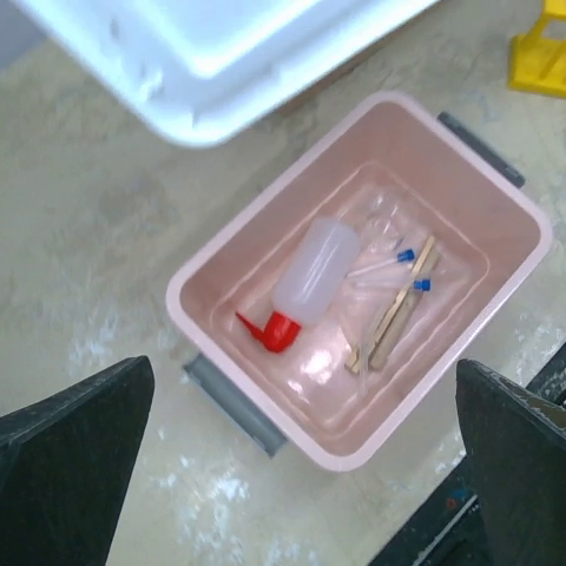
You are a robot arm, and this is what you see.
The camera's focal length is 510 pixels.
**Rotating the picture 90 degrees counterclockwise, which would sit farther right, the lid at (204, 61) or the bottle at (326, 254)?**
the bottle

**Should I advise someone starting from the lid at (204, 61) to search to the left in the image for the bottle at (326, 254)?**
no

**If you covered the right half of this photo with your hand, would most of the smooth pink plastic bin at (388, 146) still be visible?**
no

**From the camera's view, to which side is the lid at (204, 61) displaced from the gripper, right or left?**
left

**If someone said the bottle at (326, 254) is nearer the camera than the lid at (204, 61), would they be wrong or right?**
wrong

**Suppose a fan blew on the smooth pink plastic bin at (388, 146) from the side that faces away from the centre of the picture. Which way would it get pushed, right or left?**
left

